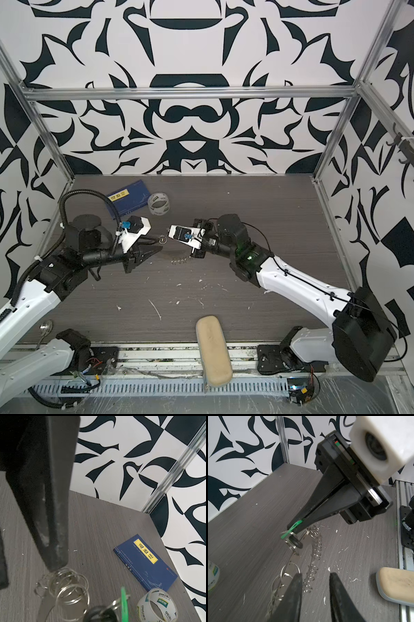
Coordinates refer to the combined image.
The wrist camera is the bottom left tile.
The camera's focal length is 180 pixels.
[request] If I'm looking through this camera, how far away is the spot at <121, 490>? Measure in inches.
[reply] Approx. 30.7 in
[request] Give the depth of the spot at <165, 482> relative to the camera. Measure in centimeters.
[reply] Approx. 77.5 cm
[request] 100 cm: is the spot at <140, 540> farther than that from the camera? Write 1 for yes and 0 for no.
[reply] 0
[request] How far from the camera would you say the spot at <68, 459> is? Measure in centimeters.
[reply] Approx. 9.9 cm
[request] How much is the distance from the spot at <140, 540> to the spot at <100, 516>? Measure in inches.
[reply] Approx. 6.0 in
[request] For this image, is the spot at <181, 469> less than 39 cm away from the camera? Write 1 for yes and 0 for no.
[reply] 0
